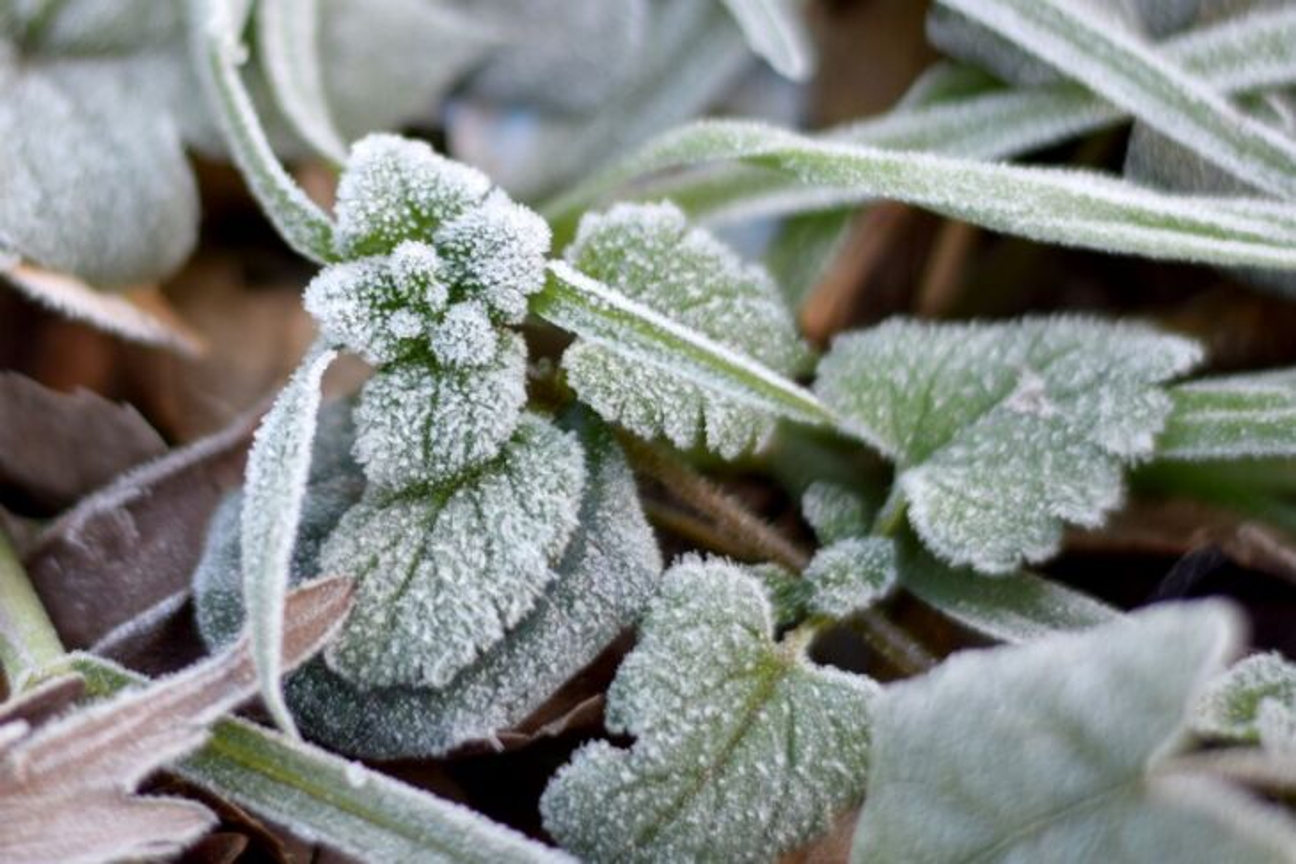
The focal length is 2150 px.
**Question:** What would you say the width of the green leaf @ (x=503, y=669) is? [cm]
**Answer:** I'd put it at 2.6 centimeters.

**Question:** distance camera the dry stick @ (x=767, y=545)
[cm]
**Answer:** Close to 17.3 centimeters.

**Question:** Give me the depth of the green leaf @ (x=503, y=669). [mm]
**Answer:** The green leaf @ (x=503, y=669) sits about 159 millimeters away.

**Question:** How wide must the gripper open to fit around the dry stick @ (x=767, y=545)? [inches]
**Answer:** Just about 0.1 inches.

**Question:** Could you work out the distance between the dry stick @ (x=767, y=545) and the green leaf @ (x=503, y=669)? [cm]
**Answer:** My estimate is 2.6 centimeters.

